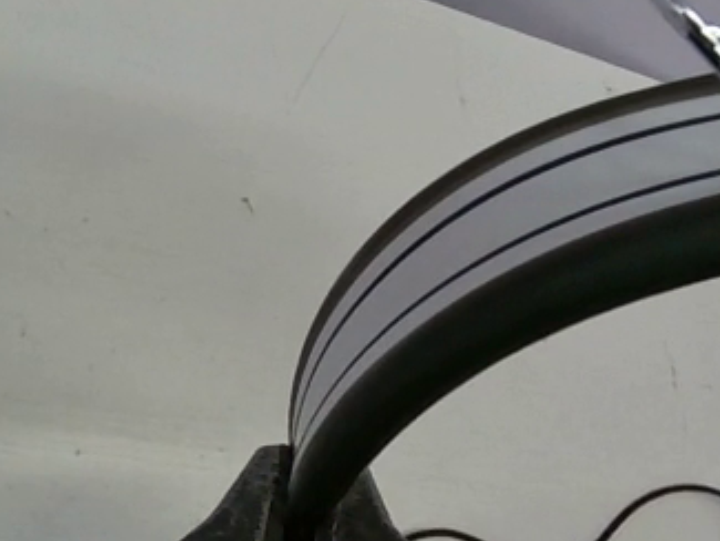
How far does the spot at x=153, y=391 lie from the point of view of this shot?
Around 0.435 m.

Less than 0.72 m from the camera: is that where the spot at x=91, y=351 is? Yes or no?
yes

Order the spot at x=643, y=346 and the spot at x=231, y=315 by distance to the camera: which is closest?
The spot at x=231, y=315, it seems.

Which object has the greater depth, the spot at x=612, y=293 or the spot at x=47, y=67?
Farther: the spot at x=47, y=67

